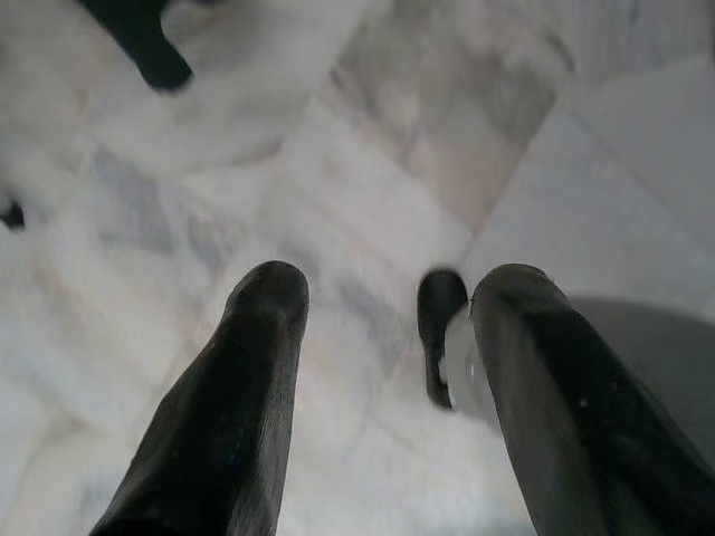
Question: What's the camera depth reading for the spot at pixel 371,285? Use cm. Write numbers in words.
Answer: Sixty-two centimetres

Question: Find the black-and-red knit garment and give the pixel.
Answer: Black-and-red knit garment not found

Question: Any floor in view? Write 1 for yes and 0 for no.
Answer: 1

Question: Estimate the camera's range to the spot at pixel 307,485. Use cm. Write numbers in words.
Answer: Sixty-two centimetres

